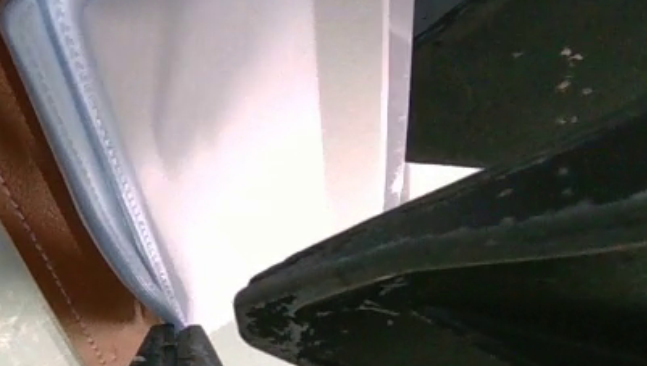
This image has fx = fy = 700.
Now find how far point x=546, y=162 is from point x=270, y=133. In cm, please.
6.8cm.

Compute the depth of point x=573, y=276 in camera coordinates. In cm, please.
8.1cm.

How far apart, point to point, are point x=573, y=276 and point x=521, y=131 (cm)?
6.5cm.

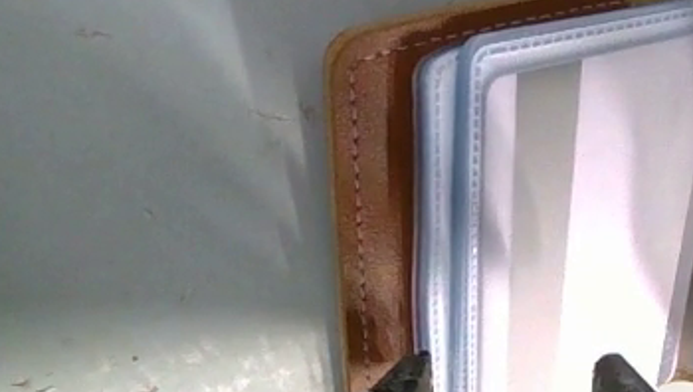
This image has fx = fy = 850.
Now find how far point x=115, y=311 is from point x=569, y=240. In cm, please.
7.6cm.

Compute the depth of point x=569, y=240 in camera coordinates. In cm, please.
15.1cm.

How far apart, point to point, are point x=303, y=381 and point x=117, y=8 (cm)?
7.0cm.

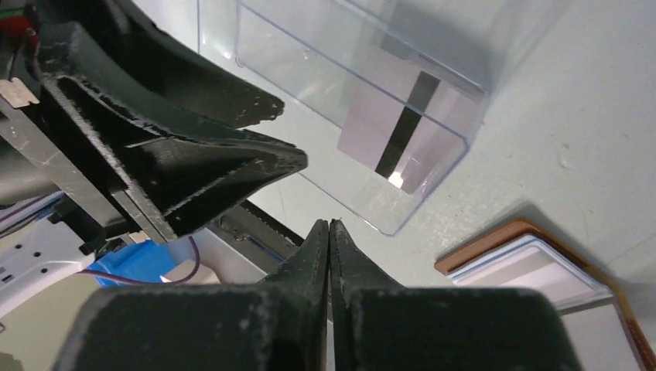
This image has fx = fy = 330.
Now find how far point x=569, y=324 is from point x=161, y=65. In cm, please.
31.9cm.

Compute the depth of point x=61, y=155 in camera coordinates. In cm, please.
11.4cm.

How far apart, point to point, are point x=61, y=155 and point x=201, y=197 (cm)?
6.3cm.

